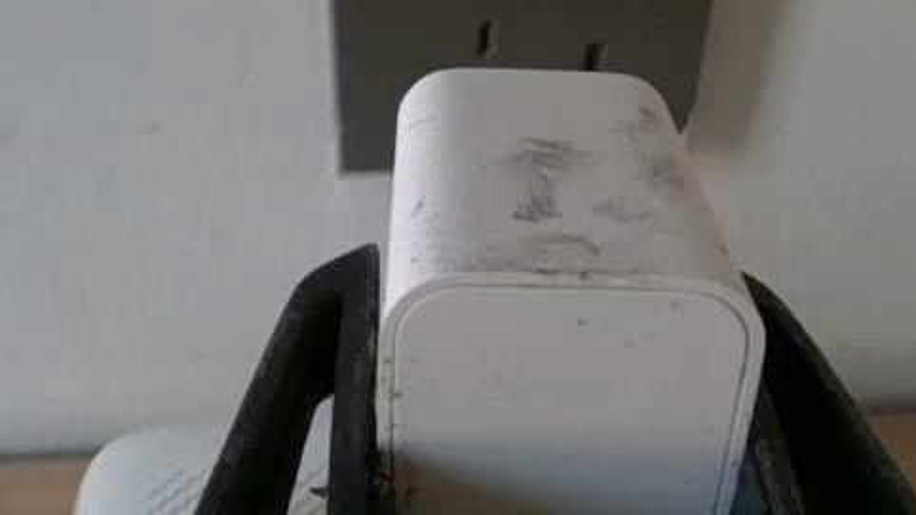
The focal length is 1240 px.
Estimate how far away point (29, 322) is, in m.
0.331
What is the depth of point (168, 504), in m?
0.306
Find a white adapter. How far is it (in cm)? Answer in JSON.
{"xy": [572, 329], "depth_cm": 9.2}
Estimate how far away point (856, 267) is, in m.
0.350
